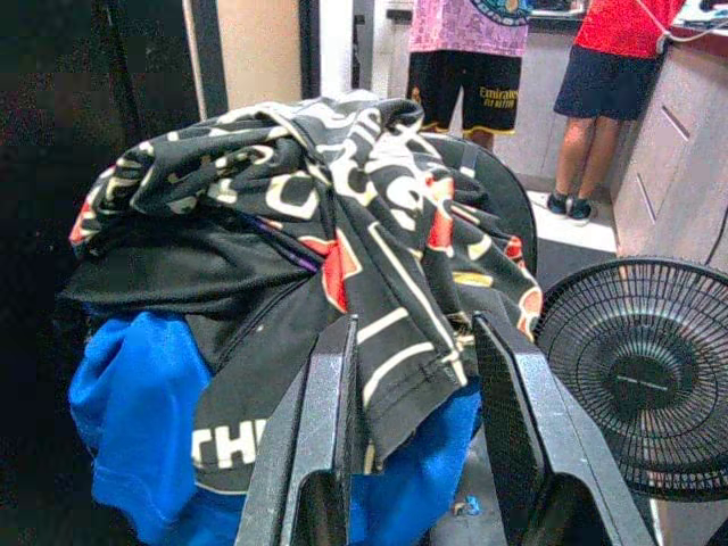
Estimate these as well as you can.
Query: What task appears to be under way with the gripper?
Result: Picking up clothes from a pile
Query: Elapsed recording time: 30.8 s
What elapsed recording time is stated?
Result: 30.8 seconds
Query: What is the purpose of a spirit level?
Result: A spirit level is used to check whether a surface is perfectly horizontal or vertical.
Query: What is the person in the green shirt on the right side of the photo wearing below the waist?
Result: The shirt on the right is red rather than green, and that person is wearing dark shorts.
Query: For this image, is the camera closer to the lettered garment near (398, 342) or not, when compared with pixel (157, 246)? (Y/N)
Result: Y
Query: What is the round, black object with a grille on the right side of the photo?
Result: It is an electric fan.
